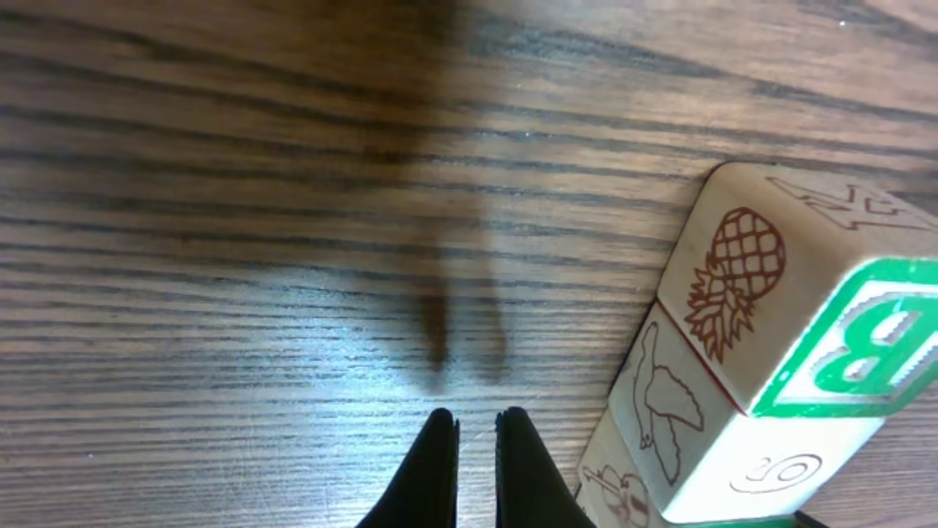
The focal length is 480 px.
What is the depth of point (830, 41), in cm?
7.1
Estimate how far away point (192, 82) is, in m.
0.06
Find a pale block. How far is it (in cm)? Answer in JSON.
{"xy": [799, 286], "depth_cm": 6.3}
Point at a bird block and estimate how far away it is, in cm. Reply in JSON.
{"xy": [613, 497], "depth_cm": 10.7}
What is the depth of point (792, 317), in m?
0.06
